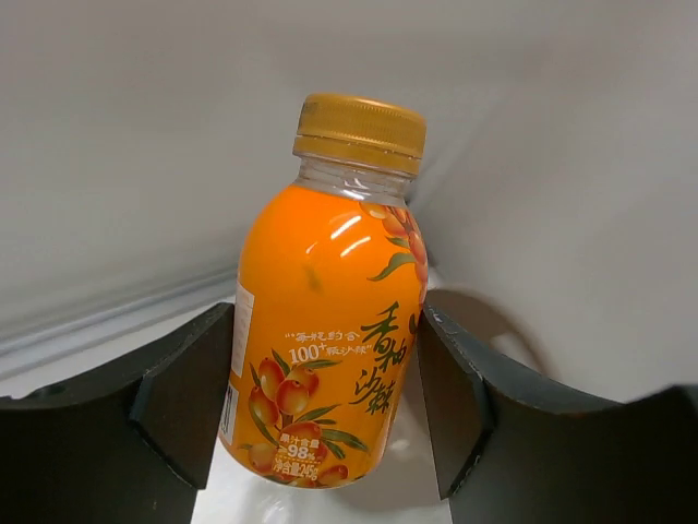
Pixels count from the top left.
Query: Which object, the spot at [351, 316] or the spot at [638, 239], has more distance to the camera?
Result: the spot at [638, 239]
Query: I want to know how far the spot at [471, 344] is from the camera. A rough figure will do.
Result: 4 inches
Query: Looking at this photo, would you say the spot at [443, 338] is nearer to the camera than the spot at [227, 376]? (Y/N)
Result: Y
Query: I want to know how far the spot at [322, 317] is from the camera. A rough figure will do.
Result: 5 inches
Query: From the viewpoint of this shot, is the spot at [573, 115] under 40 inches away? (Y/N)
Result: Y
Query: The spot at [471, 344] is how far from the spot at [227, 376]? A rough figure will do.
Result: 3 inches
